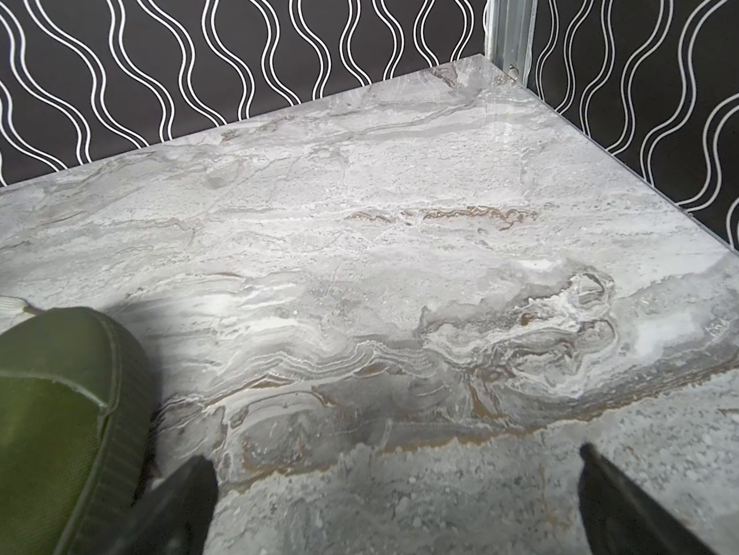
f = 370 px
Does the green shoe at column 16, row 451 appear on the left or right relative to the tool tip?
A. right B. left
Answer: B
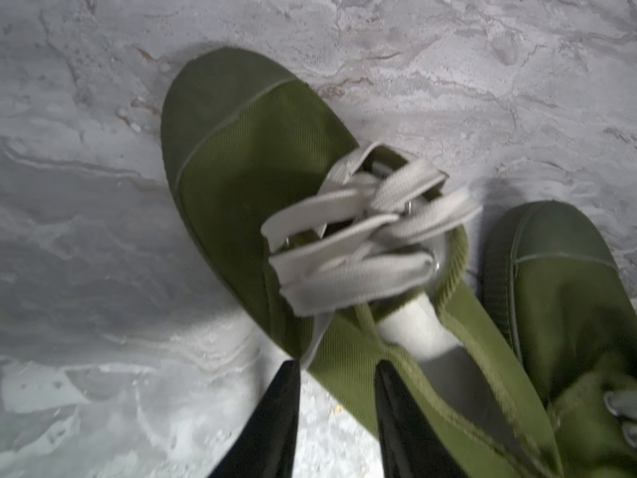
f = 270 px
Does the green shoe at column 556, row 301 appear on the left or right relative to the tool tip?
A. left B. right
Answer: B
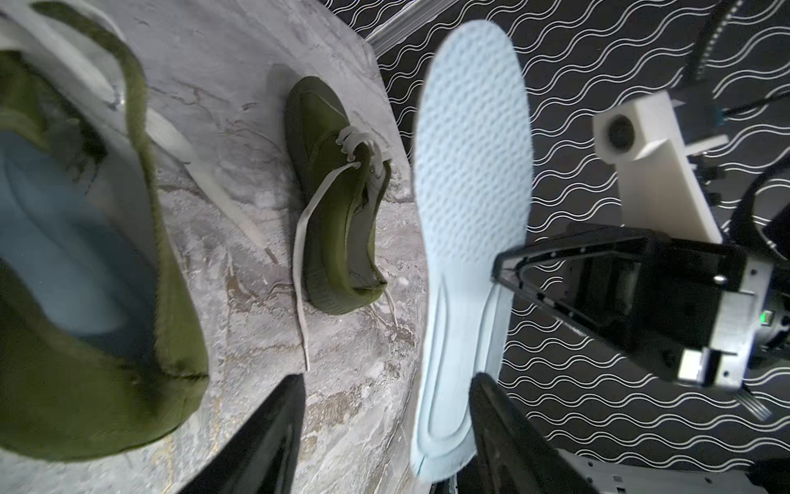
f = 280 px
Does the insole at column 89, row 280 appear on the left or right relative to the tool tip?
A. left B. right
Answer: A
